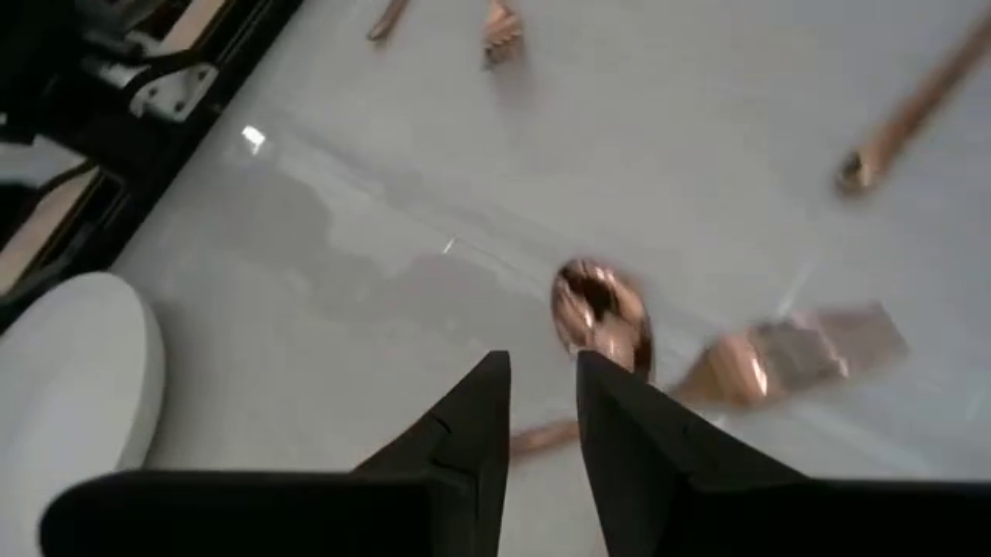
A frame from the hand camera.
I need the approach-axis distance from the fingertips to the spoon at pixel (x=601, y=314). Roughly is fine. Tell me briefly.
Around 77 mm to go.
I need the approach-axis distance from the fingertips to the fork at pixel (x=805, y=348). Roughly is fine. Tell me briefly.
Around 44 mm to go.
Is the fork at pixel (x=805, y=348) located on the left relative to the gripper in this image?
no
